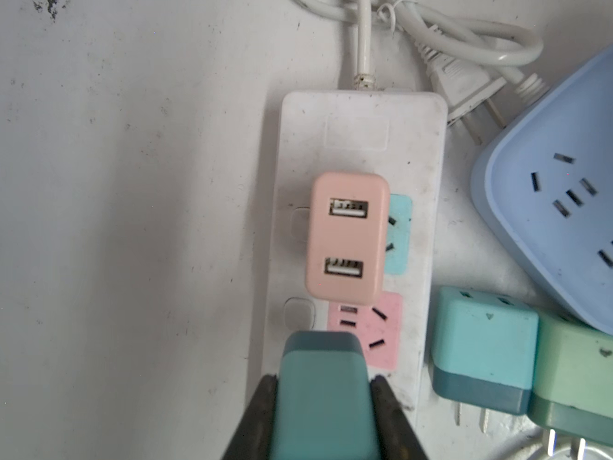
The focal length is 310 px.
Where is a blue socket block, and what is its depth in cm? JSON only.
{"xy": [400, 202], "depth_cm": 14.2}
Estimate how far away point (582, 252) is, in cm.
12.9
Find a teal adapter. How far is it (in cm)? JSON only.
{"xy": [486, 326], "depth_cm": 14.1}
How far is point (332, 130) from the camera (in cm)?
14.7
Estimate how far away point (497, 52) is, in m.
0.13
